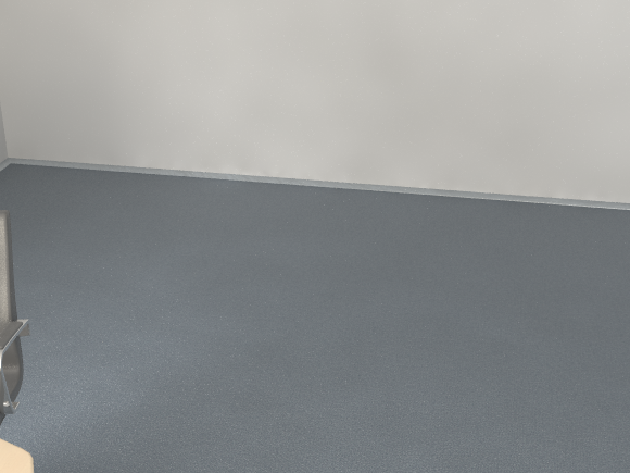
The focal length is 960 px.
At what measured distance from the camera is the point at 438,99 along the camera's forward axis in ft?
19.3

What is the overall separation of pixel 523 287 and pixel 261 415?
1.73 meters

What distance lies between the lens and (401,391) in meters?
4.08

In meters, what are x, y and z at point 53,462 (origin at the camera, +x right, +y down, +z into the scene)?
(-0.99, 0.86, 3.60)

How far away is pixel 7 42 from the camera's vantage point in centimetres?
623

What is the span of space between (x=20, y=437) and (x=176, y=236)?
196 cm

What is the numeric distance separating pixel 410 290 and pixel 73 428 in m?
1.90

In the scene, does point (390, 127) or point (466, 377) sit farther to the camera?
point (390, 127)

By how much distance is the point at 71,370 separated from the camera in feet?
13.8

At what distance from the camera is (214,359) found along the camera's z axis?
4.29 m

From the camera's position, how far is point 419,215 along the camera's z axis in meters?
5.80

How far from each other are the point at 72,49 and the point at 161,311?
90.3 inches

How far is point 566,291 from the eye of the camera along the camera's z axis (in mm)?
4932

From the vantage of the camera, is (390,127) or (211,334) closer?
(211,334)

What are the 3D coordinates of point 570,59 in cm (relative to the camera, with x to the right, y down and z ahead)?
(147, -101, 564)

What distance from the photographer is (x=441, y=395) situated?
4063mm

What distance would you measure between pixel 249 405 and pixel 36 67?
3.29 m

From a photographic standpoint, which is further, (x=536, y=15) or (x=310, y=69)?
(x=310, y=69)

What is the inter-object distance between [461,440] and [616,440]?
61 cm

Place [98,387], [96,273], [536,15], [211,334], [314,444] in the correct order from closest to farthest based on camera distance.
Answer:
[314,444]
[98,387]
[211,334]
[96,273]
[536,15]

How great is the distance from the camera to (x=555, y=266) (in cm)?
519

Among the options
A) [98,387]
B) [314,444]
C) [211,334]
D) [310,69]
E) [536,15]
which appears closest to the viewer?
[314,444]

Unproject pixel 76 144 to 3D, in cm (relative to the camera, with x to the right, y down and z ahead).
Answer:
(-160, -62, 643)
